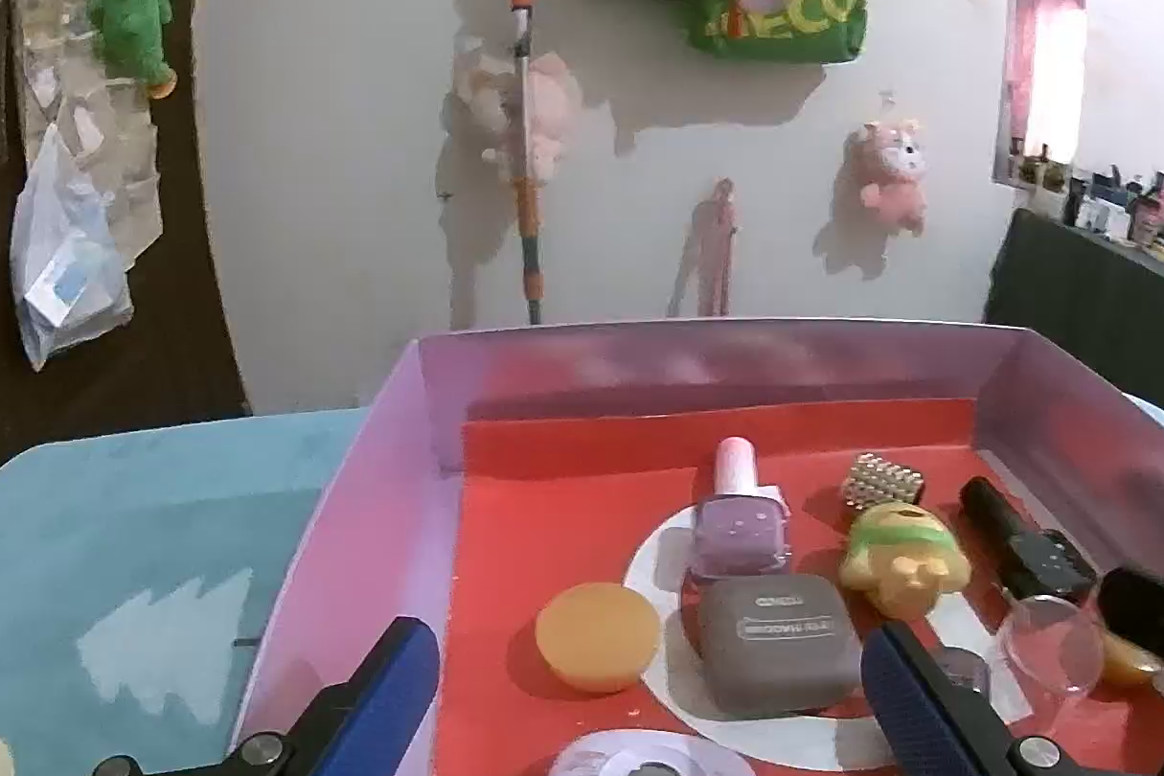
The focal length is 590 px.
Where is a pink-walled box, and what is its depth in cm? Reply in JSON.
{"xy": [1074, 448], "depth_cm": 24.4}
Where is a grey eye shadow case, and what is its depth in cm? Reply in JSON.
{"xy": [776, 639], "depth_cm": 16.7}
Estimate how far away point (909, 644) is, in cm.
9.8
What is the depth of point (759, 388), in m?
0.26
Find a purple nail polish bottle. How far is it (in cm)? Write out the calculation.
Pixel: (739, 526)
Endpoints: (696, 510), (782, 504)
Size in pixels = √((782 - 696)² + (510 - 504)²) = 86 px
True size ≈ 3.3 cm
Depth = focal length × true size / size in pixels = 590 × 3.3 / 86 = 22.6 cm
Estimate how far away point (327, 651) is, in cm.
12.1
